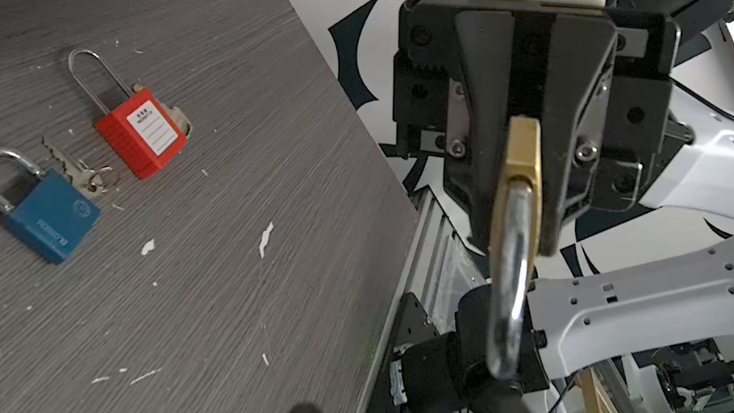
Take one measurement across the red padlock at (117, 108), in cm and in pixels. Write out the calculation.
Physical size ≈ 3.8 cm
Edges: (97, 129), (141, 85)
Size in the image = √((141 − 97)² + (129 − 85)²) = 62 px
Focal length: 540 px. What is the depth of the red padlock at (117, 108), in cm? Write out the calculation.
Depth = focal length × physical size / size in the image = 540 × 3.8 / 62 = 33.1 cm
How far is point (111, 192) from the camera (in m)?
0.34
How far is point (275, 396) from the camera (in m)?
0.38
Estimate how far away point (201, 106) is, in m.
0.45
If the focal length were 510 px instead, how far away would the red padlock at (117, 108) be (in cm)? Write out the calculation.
Depth = focal length × physical size / size in the image = 510 × 3.8 / 62 = 31.3 cm
